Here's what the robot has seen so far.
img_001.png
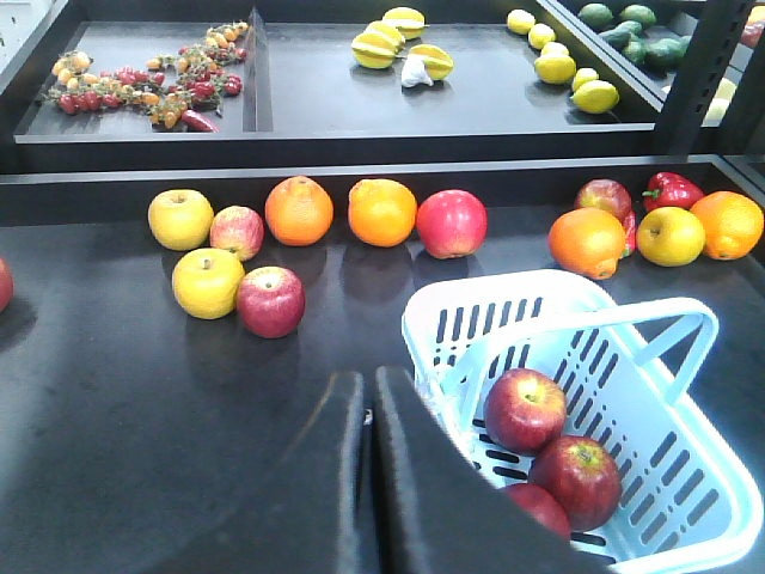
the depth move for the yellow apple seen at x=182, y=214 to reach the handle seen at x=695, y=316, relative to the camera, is closer
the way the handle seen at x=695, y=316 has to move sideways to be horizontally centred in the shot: left.
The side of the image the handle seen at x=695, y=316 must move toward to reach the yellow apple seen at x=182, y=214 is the left.
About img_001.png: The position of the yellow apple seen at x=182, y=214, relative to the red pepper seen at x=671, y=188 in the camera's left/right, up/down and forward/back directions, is 26 inches left, 2 inches down and 5 inches back.
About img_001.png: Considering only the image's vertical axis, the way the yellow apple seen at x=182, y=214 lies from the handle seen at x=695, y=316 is up.
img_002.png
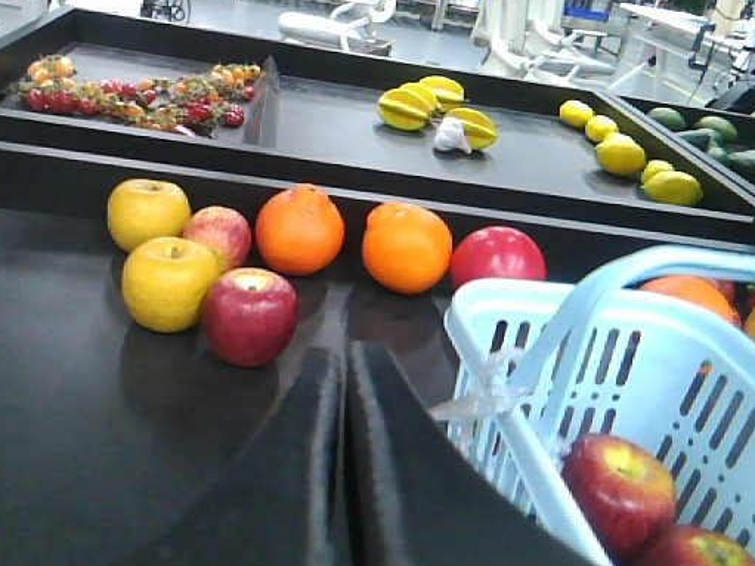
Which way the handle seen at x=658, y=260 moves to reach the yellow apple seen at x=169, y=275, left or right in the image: left.
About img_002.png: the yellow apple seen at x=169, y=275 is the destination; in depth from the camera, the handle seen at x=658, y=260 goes farther
